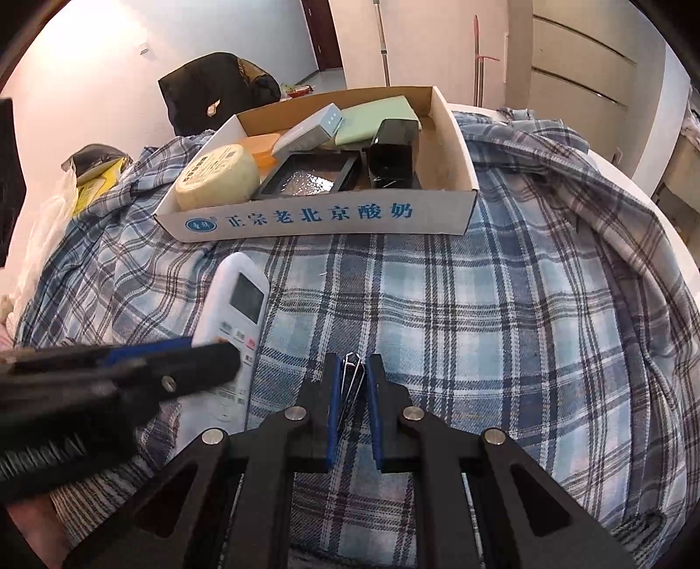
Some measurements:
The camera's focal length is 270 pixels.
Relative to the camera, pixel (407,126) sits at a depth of 15 centimeters.
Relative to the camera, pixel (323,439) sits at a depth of 7 centimeters.
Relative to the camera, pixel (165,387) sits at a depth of 7 centimeters.
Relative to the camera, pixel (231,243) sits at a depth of 19 centimeters.
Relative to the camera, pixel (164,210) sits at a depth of 18 centimeters.
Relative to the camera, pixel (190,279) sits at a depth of 18 centimeters.
